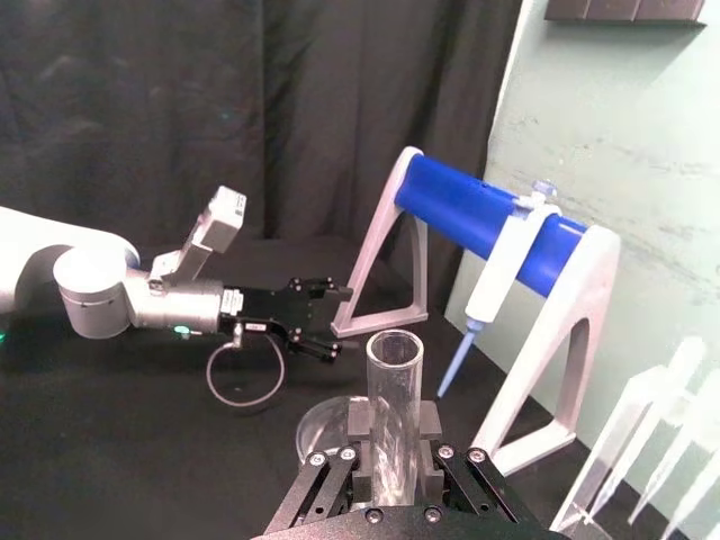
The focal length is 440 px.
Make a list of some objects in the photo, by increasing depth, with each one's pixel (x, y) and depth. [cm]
white pipette: [689, 354], 31.1 cm
white pipette: [696, 415], 31.4 cm
blue pipette stand: [572, 264], 36.9 cm
white pipette: [521, 228], 39.4 cm

